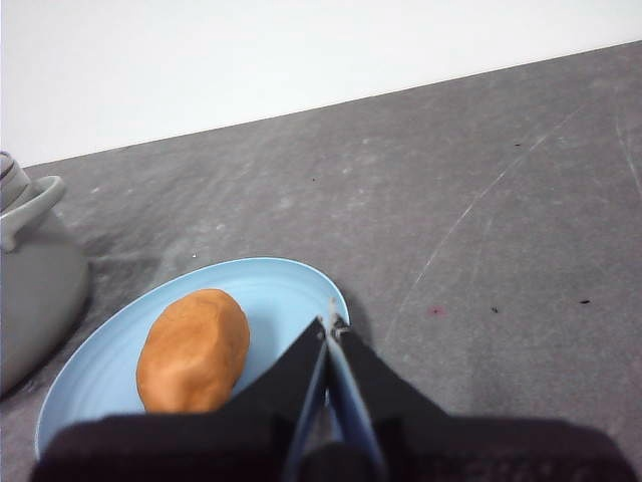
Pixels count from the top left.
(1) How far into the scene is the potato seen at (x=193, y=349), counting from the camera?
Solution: 0.249 m.
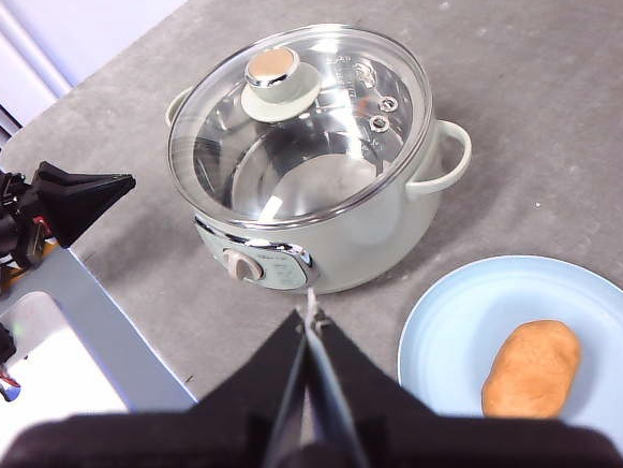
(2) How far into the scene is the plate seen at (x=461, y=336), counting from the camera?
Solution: 0.417 m.
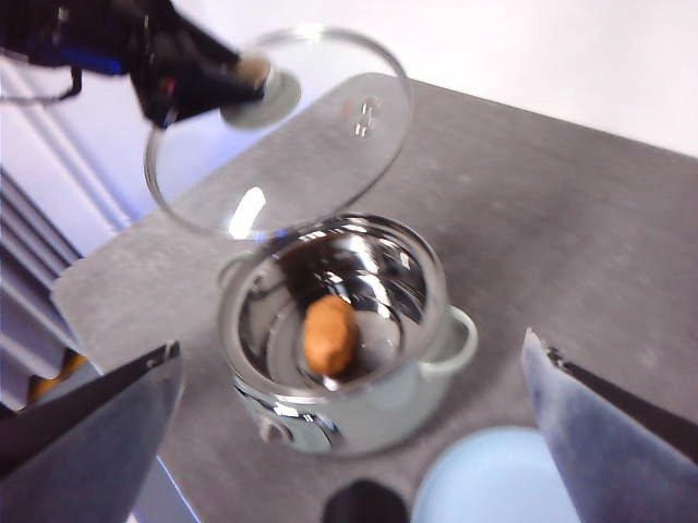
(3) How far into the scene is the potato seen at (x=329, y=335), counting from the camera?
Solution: 0.505 m.
